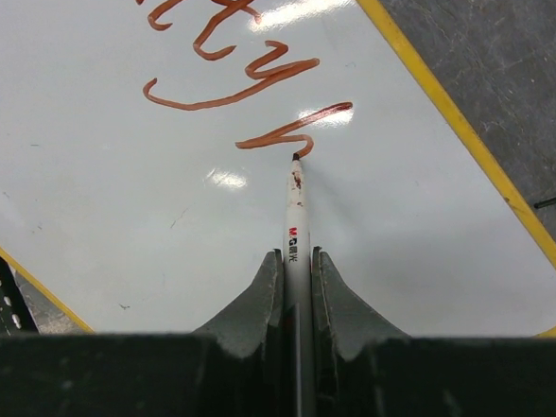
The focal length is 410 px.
At what distance from the camera does the spot at (460, 290) appear? (in cm) A rough figure will do.
18

Depth of the spot at (186, 66) from the viewer? (in cm) A rough figure will do.
18

Which of the two, the spot at (234, 254) or the spot at (165, 59), is further from the camera?
spot at (234, 254)

From the camera's point of view, is the spot at (484, 269) or the spot at (446, 64) farther away?
spot at (446, 64)

